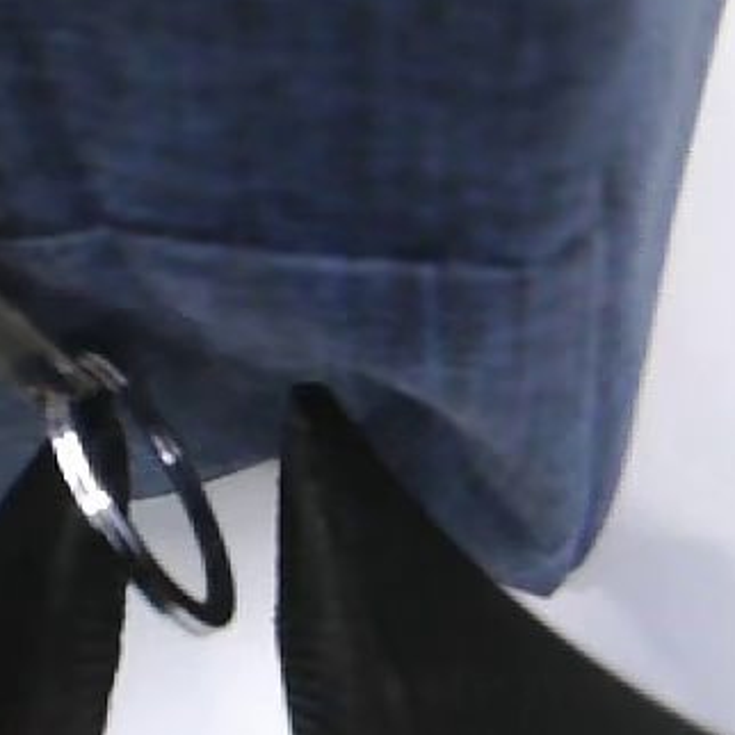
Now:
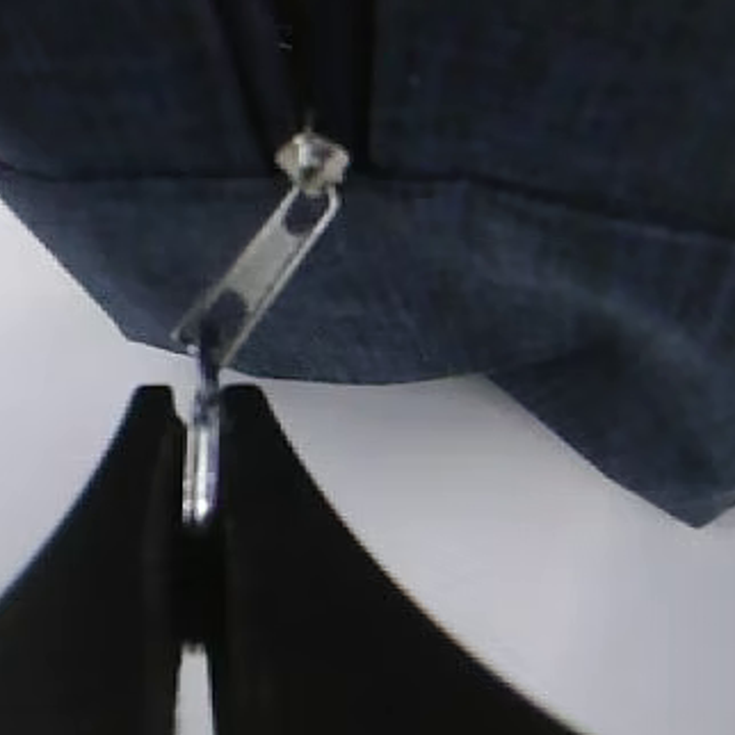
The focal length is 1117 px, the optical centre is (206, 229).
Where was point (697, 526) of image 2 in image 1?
[546, 595]
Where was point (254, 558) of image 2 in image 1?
on the gripper
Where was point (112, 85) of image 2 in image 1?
out of view
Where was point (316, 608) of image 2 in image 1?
on the gripper
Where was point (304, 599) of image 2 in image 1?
on the gripper
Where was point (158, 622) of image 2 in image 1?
on the gripper
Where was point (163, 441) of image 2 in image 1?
on the gripper
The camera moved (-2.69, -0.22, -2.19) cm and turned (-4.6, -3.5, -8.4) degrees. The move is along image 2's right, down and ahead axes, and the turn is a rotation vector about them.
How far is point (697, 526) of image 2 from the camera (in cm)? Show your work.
In image 1: (546, 595)
Lens distortion: small
Without the rotation = (546, 595) rotated by (4.6, 3.5, 8.4) degrees = (562, 554)
Parallax in x = 562 - 697 = -135 px
Pixels from centre = 562 - 206 = 356 px
Depth = (focal length * move right - pixels from centre * move ahead) / parallax = (1117 * (-2.69) - 356 * (-2.19)) / (-135) = (-3004.73 - (-779.64)) / (-135) = -2225.09 / (-135) = 16.5 cm
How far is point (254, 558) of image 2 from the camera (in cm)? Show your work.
In image 1: it moves with the camera, so can't triangulate
Depth: about 8.4 cm
